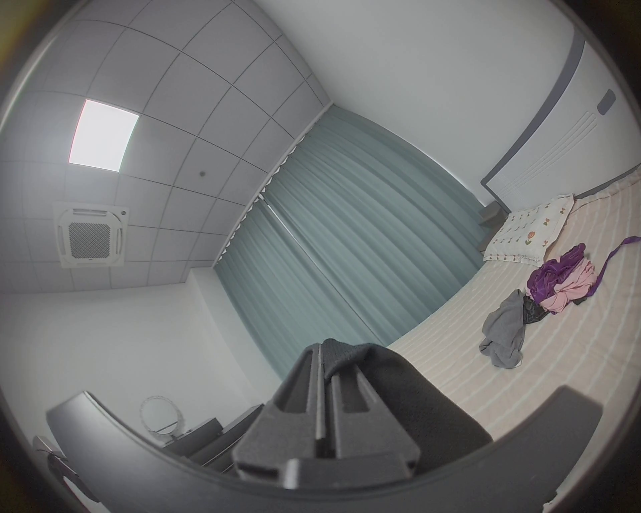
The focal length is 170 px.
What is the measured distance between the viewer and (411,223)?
155.8 centimetres

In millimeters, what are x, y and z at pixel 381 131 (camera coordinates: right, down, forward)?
(697, -1426, 1648)

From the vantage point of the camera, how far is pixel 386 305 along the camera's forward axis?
165.3 cm

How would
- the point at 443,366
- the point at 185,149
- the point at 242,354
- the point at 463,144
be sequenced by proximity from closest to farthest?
1. the point at 443,366
2. the point at 463,144
3. the point at 185,149
4. the point at 242,354

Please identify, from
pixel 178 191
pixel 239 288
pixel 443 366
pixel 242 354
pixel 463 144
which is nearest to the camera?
pixel 443 366

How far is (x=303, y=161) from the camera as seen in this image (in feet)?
6.846

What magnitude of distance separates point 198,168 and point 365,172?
1841 mm

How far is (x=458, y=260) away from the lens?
4.457 ft

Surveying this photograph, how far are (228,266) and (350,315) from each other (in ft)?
6.996

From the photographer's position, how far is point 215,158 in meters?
1.580

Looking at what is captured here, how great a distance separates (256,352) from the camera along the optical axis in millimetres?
2326

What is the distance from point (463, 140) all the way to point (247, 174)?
232.6cm

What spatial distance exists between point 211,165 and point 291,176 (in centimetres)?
100.9

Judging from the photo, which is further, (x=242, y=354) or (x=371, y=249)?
(x=242, y=354)

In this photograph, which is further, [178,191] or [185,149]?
[178,191]

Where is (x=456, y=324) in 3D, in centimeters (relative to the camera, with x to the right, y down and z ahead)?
(77.6, 38.1, 78.5)

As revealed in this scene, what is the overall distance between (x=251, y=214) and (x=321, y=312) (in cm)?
172.5

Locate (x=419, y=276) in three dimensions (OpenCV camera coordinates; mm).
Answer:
(960, 187, 1521)

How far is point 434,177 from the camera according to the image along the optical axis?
144.2 centimetres

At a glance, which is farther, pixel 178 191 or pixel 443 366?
pixel 178 191

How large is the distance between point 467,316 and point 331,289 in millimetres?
1355

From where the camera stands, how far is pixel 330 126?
1.918 m

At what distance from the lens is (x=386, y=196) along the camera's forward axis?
65.36 inches
